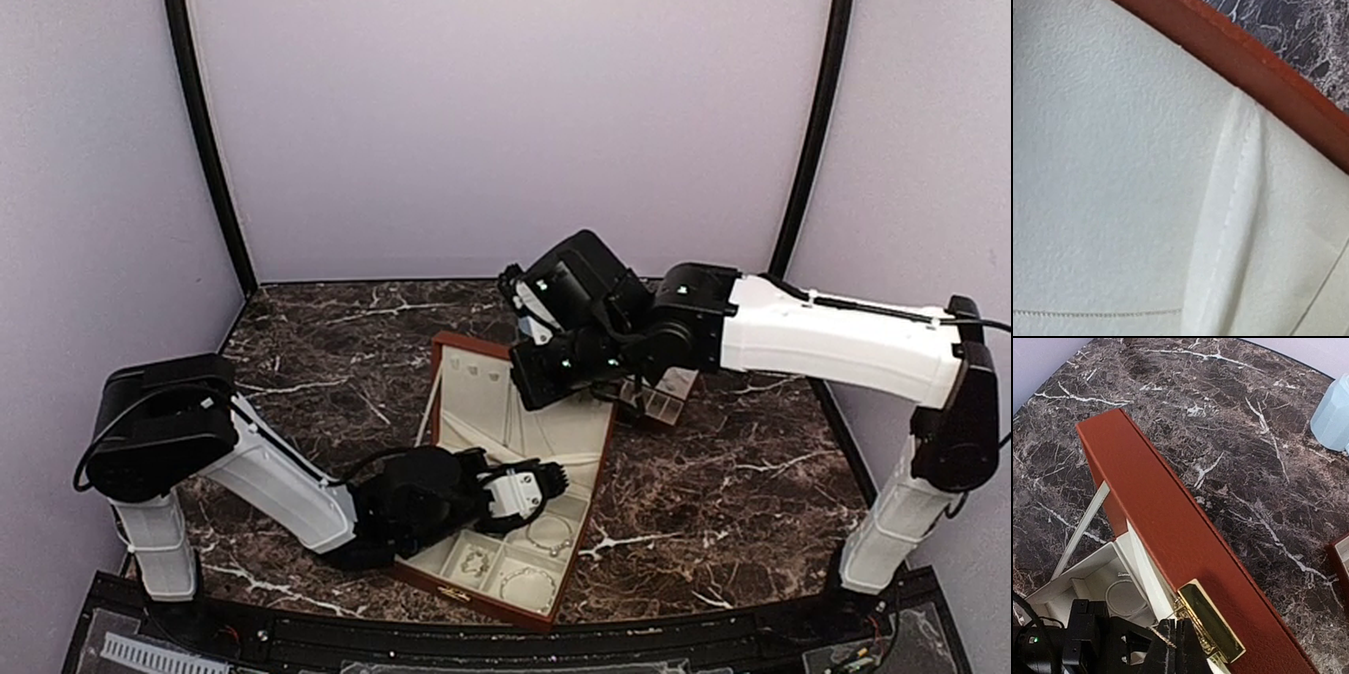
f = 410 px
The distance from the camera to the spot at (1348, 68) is 24.9 centimeters.
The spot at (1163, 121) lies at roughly 10.2 centimeters from the camera.
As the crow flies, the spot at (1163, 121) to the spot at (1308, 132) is 3.8 centimeters.
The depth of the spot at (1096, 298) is 10.1 centimeters.
